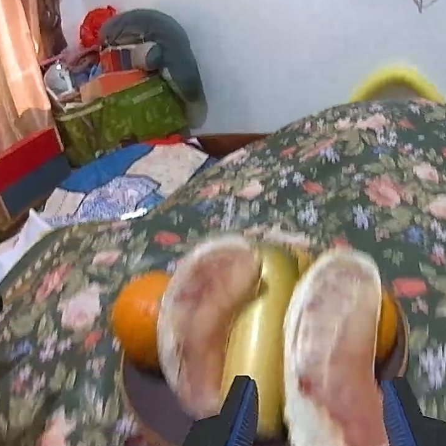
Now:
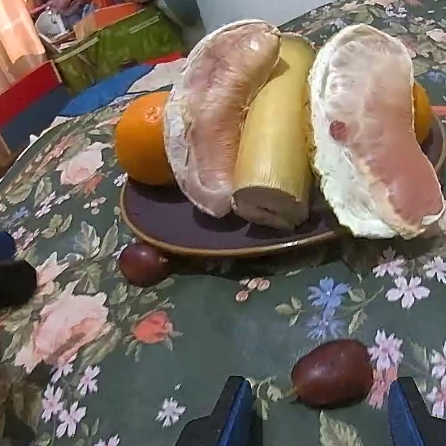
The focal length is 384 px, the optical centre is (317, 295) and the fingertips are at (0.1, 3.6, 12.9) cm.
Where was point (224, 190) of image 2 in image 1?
[211, 403]
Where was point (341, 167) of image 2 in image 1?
[306, 413]
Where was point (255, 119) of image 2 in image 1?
[237, 346]
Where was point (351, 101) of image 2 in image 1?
[318, 354]
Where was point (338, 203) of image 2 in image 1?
[302, 443]
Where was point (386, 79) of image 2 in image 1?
[352, 323]
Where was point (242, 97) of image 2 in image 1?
[226, 319]
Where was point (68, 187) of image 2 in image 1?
[69, 331]
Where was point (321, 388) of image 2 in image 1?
out of view
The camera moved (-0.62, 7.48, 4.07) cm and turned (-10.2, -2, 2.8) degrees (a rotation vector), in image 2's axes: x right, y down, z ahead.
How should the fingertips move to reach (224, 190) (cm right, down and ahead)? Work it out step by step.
Same point in image 1: (211, 403)
Lens distortion: too large to triangulate
Estimated depth ≈ 17.1 cm
Right of the camera ≈ -4.3 cm
Down from the camera ≈ -4.9 cm
Offset = (right, down, depth) − fingertips = (-4.3, -4.9, 17.1) − (0.1, 3.6, 12.9) = (-4.4, -8.5, 4.2) cm
If I closed now, would that point be between the fingertips? no
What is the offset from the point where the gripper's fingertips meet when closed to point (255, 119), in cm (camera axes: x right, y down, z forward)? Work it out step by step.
Same point in image 1: (237, 346)
Lens distortion: too large to triangulate
Estimated depth ≈ 16.1 cm
Right of the camera ≈ -2.8 cm
Down from the camera ≈ -8.1 cm
Offset = (right, down, depth) − fingertips = (-2.8, -8.1, 16.1) − (0.1, 3.6, 12.9) = (-2.9, -11.7, 3.2) cm
If I closed now, would that point be between the fingertips? no
